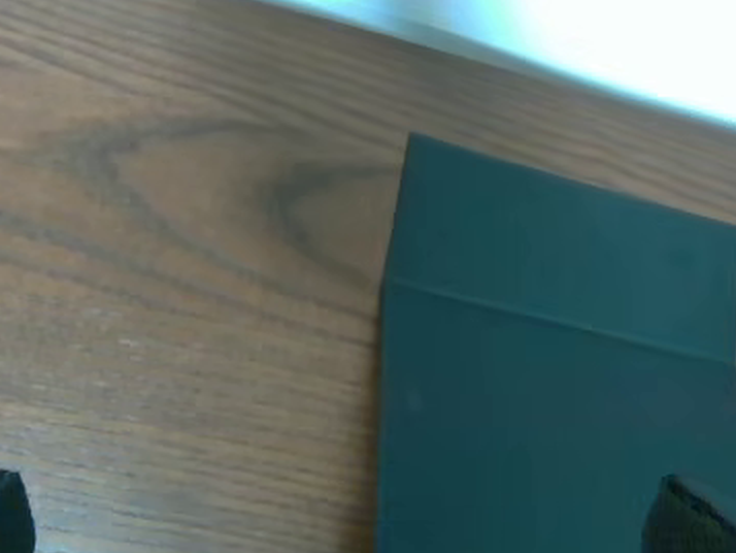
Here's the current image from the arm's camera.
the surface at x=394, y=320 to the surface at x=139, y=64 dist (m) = 0.172
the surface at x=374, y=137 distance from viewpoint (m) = 0.338
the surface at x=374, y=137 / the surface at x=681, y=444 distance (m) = 0.217
